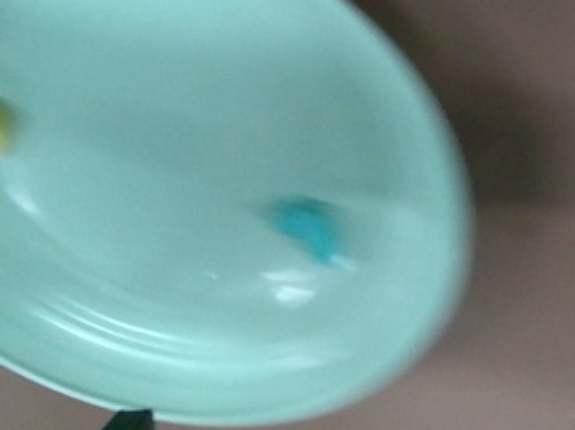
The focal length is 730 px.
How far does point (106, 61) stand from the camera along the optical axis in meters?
0.23

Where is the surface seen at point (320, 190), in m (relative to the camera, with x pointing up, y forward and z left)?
(0.008, 0.244, -0.011)

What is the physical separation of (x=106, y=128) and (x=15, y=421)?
0.18 meters

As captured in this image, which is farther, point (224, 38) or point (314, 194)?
point (314, 194)

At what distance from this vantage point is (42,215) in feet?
0.91

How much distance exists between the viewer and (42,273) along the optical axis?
0.955ft

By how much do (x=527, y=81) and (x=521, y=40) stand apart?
0.55 inches

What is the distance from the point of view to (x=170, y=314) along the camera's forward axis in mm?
295

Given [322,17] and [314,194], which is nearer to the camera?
[322,17]

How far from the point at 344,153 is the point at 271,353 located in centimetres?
9.4

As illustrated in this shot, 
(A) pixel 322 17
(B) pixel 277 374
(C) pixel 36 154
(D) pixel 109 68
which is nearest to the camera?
(A) pixel 322 17

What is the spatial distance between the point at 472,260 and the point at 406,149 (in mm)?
61

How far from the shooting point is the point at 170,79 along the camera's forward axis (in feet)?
0.76

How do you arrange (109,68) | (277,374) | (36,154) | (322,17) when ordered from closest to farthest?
(322,17) → (109,68) → (36,154) → (277,374)

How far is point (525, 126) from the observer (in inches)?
8.64

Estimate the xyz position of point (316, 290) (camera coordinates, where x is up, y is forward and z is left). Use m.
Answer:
(-0.027, 0.269, -0.011)

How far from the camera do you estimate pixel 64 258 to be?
28.7cm

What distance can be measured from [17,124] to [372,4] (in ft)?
0.41

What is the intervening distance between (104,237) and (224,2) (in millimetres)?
107

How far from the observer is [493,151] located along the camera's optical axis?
0.747ft

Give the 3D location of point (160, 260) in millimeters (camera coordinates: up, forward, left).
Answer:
(-16, 280, 45)

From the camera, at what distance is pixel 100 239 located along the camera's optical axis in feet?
0.92
